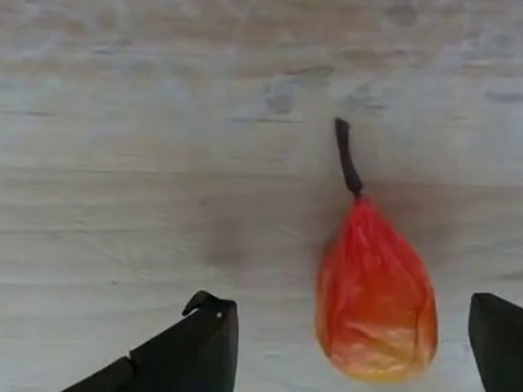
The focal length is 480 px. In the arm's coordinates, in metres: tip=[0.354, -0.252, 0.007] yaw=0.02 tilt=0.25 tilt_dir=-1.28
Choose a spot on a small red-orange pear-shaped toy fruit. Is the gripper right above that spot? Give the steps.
Small red-orange pear-shaped toy fruit: pixel (374, 295)
Going straight down, the gripper lands at: (351, 310)
Gap right in the image ~ 0.001 m
Gap up in the image ~ 0.016 m
Image right, in the arm's axes = (cos(yaw), sin(yaw)) = (cos(0.02), sin(0.02)) = (1.000, 0.020)
Image up, in the arm's axes = (-sin(yaw), cos(yaw)) = (-0.020, 1.000)
Move = gap right * image right + gap up * image up = 0.001 * (1.000, 0.020) + 0.016 * (-0.020, 1.000) = (0.001, 0.016) m
Goal = tip + move = (0.354, -0.252) + (0.001, 0.016) = (0.355, -0.236) m
Length of the move = sqrt(0.001**2 + 0.016**2) = 0.016 m
Lined up (within 0.02 m)? 0.016 < 0.02, so yes
